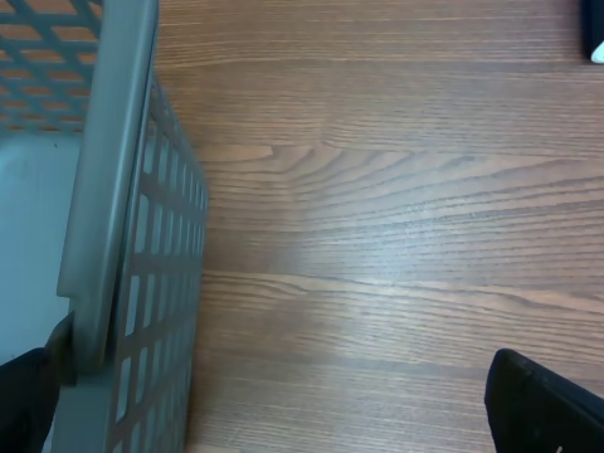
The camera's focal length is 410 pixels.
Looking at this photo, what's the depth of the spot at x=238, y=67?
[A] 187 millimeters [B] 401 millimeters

[B]

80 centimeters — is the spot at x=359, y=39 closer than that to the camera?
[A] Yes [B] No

[A]

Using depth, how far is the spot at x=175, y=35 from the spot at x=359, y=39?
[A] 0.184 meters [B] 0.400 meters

[A]

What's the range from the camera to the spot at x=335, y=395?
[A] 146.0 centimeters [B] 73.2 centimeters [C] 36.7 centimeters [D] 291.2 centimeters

[C]

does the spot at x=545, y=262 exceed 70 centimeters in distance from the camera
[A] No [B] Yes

[A]

